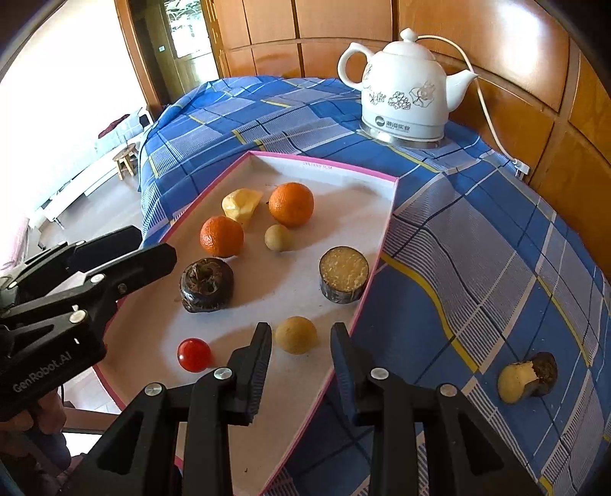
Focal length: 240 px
[INFO] the spot at pixel (266, 303) distance from viewpoint: 18.2 cm
[INFO] the blue plaid cloth seen at (477, 267) depth: 18.2 cm
[INFO] depth difference (the spot at pixel (330, 199) farther than the small tan round fruit seen at (296, 335)): 9.5 cm
[INFO] the spot at pixel (383, 105) minus the spot at pixel (376, 177) depth: 4.9 cm
[INFO] distance from camera to the spot at pixel (335, 436): 12.0 cm
[INFO] distance camera to the spot at pixel (413, 188): 23.9 cm
